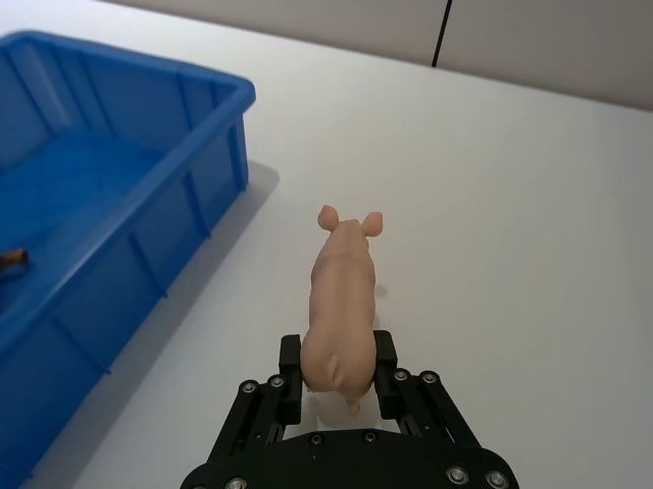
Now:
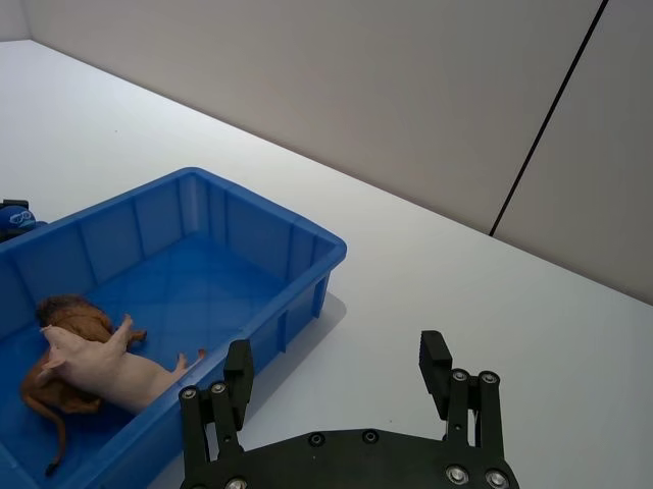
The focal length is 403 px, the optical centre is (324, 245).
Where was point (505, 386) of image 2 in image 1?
[478, 218]
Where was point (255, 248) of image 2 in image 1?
[146, 125]
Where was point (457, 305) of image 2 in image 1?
[409, 145]
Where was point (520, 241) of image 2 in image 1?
[467, 68]
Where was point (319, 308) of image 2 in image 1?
[244, 178]
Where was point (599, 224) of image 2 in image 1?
[553, 20]
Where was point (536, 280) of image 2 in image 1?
[491, 104]
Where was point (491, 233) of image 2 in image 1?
[433, 64]
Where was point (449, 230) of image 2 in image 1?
[385, 71]
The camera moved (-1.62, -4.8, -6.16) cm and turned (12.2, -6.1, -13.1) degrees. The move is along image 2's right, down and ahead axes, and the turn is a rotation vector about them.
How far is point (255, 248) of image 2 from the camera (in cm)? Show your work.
Match in image 1: (146, 125)
Lens distortion: small
With the camera's turn undone = (146, 125) rotated by (-12.2, 6.1, 13.1) degrees = (221, 187)
Disparity in y = 187 − 248 = -61 px
Pixels from centre = 187 − 245 = -58 px
Depth = (focal length × move down − pixels from centre × move ahead) ÷ disparity = (403 × (-4.8) − (-58) × (-6.16)) ÷ (-61) = (-1934.4 − 357.28) ÷ (-61) = -2291.68 ÷ (-61) = 37.6 cm
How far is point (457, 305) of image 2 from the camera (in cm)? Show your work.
Match in image 1: (409, 145)
Lens distortion: small
With the camera's turn undone = (409, 145) rotated by (-12.2, 6.1, 13.1) degrees = (463, 257)
Disparity in y = 257 − 305 = -48 px
Pixels from centre = 257 − 245 = 12 px
Depth = (focal length × move down − pixels from centre × move ahead) ÷ disparity = (403 × (-4.8) − 12 × (-6.16)) ÷ (-48) = (-1934.4 − (-73.92)) ÷ (-48) = -1860.48 ÷ (-48) = 38.8 cm
